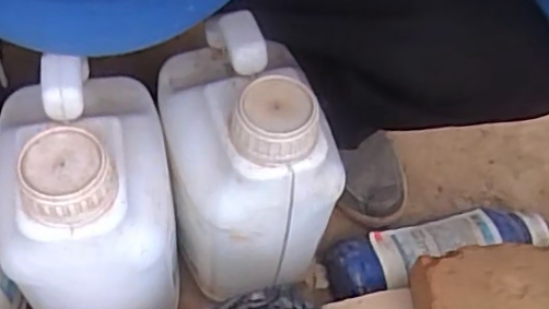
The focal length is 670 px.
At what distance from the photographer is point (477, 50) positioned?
0.430 metres

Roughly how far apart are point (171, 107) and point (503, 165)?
456mm

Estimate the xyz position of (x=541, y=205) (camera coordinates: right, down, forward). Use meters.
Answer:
(0.317, 0.061, 0.812)

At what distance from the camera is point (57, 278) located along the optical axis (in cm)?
49.5

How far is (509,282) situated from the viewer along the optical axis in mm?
557

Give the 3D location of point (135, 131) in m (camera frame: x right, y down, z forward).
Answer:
(-0.113, -0.019, 0.538)

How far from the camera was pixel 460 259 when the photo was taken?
55.9 cm

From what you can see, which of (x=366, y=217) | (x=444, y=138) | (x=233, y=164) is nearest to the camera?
(x=233, y=164)

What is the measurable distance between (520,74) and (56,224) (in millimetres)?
326

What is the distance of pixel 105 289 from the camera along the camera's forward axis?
1.693 feet

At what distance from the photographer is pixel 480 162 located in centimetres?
84.3

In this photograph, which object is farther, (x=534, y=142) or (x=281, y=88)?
(x=534, y=142)

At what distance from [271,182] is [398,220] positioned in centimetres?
31.5

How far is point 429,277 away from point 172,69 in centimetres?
29.3

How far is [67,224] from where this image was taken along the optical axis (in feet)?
1.507

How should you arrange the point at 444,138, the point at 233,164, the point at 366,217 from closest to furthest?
the point at 233,164
the point at 366,217
the point at 444,138

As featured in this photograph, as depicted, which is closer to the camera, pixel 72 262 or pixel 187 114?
pixel 72 262

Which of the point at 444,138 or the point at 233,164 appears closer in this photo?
the point at 233,164

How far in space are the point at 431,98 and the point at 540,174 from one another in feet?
1.391

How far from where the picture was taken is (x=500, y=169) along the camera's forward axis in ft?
2.744

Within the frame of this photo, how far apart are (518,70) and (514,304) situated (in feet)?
0.692

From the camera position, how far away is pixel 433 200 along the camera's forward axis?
2.642ft

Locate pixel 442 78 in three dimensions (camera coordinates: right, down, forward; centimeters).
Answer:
(11.3, -5.2, 45.9)
